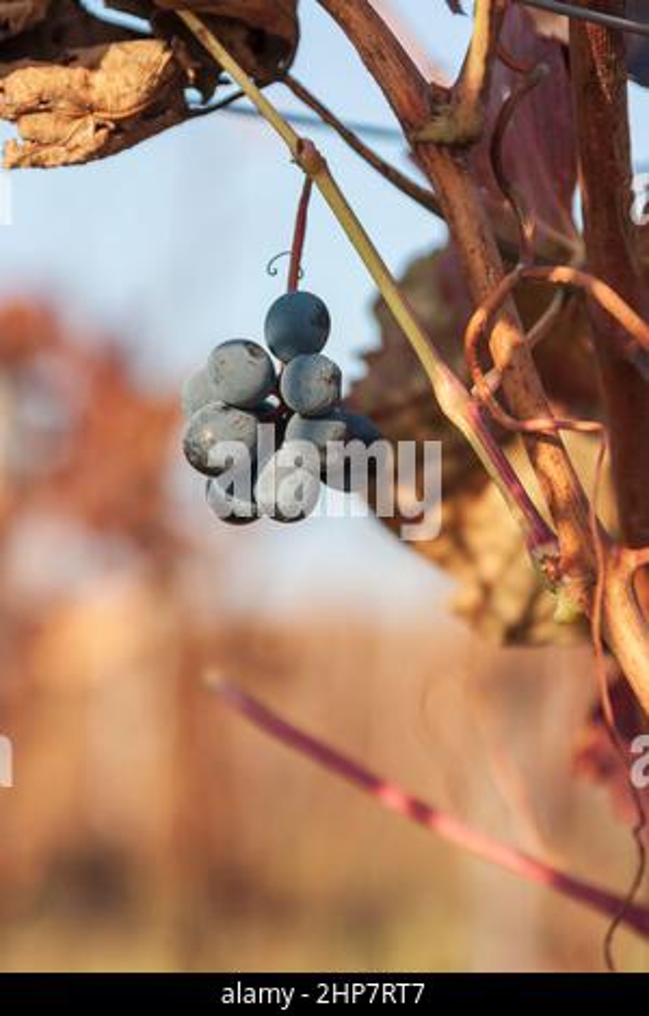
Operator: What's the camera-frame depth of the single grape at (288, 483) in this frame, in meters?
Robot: 0.558 meters
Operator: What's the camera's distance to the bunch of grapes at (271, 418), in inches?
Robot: 22.9 inches
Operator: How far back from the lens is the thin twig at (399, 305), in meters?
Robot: 0.547 meters
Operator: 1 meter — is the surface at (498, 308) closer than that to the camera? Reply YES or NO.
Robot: YES
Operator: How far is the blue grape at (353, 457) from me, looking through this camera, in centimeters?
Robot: 56.8 centimeters
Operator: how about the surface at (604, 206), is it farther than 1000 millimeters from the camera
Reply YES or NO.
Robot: NO
